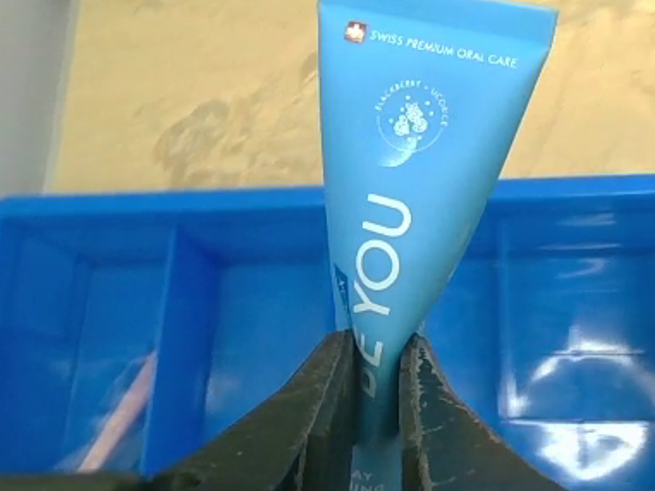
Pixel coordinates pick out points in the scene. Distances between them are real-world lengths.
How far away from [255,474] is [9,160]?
0.451 metres

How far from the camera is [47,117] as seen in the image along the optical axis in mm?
494

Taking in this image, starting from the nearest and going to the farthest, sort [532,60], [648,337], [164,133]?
[532,60] < [648,337] < [164,133]

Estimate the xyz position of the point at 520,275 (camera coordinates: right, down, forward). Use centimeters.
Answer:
(10.4, 1.6, 35.2)

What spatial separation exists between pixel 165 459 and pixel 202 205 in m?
0.123

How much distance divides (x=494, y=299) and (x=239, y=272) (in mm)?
145

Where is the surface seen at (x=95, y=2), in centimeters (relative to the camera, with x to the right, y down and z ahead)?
(-16.3, -17.2, 49.5)

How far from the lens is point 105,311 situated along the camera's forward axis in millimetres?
409

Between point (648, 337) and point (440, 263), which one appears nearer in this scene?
point (440, 263)

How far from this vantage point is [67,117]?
18.47 inches

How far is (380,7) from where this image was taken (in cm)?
12.5

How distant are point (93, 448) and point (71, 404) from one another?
7.5 cm

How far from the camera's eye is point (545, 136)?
378 millimetres

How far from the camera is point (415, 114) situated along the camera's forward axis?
12.4cm

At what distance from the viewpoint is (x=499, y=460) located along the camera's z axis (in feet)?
0.256

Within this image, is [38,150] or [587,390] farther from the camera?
[38,150]

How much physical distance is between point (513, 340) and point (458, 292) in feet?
0.129

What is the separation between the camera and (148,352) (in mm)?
395

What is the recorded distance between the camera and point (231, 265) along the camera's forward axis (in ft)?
1.295

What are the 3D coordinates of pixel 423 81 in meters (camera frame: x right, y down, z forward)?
(0.018, -0.031, 0.123)

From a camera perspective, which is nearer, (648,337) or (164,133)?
(648,337)

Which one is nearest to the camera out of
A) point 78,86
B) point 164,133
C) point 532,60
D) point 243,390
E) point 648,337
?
point 532,60
